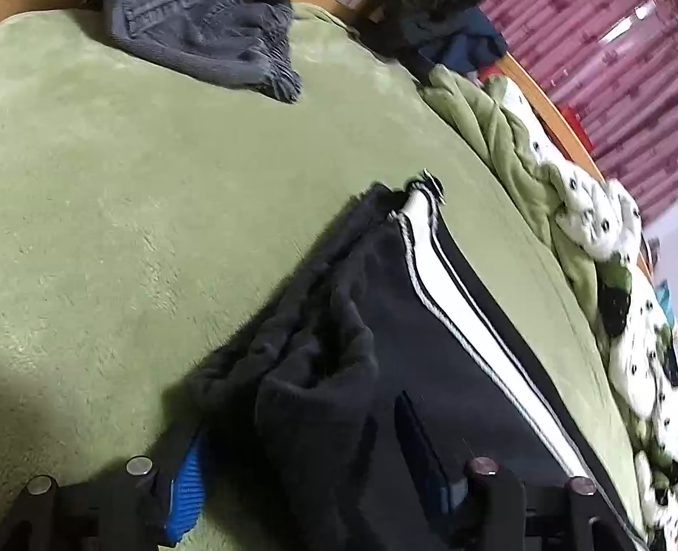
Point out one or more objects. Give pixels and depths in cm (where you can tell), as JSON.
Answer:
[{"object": "grey garment", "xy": [200, 17], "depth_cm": 23.4}, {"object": "pants", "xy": [318, 366]}]

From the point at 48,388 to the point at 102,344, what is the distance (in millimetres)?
22

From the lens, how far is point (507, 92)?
796mm

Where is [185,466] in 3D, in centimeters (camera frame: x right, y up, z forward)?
(-3.6, -4.4, 7.0)

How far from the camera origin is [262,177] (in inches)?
7.22

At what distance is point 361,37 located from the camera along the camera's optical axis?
70.6cm

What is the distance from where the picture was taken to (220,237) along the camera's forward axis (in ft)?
0.46

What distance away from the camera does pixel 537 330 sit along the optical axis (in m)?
0.38

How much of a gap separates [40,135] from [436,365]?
8.52 inches

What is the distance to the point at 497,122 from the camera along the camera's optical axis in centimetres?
69.5

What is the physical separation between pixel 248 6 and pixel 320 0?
0.36 metres

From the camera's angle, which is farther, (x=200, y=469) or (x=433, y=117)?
(x=433, y=117)

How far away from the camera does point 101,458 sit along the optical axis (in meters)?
0.07

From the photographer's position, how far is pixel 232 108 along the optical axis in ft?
0.67

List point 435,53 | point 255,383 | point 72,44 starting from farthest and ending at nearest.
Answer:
1. point 435,53
2. point 72,44
3. point 255,383

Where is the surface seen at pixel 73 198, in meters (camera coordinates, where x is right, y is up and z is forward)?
(-0.091, 0.029, 0.097)

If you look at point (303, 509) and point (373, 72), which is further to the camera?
point (373, 72)

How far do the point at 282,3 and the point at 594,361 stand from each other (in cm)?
82.7
